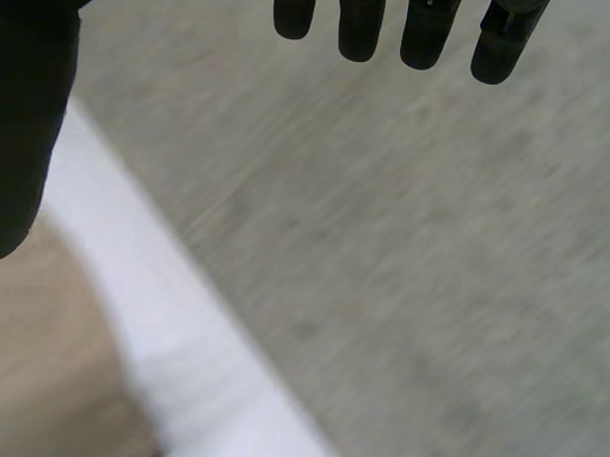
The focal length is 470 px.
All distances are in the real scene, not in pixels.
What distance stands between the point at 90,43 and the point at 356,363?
2.051 feet

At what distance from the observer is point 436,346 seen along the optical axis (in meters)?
0.545

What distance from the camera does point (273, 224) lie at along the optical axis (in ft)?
2.009

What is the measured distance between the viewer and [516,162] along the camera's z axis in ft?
1.701

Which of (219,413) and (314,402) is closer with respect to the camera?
(219,413)

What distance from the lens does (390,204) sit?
562 millimetres

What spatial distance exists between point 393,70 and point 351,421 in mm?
425

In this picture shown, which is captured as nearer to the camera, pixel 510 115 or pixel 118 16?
pixel 510 115

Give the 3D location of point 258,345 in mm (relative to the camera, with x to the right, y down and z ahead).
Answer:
(-62, 154, 618)

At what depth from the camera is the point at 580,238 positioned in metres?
0.498

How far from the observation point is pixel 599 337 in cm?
49.2

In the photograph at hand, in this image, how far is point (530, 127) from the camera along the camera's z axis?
1.685 feet

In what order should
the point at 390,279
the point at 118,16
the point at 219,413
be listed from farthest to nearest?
the point at 118,16 → the point at 390,279 → the point at 219,413

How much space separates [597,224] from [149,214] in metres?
0.534

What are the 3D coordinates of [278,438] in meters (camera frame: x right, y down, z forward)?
(-0.029, 0.230, 0.515)

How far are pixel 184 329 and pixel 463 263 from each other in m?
0.319

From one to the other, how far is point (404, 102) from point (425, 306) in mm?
238

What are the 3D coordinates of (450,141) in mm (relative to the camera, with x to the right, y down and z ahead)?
(163, -98, 540)

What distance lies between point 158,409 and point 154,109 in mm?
441

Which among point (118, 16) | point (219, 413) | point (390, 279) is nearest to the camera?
point (219, 413)

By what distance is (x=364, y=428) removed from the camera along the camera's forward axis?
1.875 feet

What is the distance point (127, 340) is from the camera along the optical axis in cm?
43.1
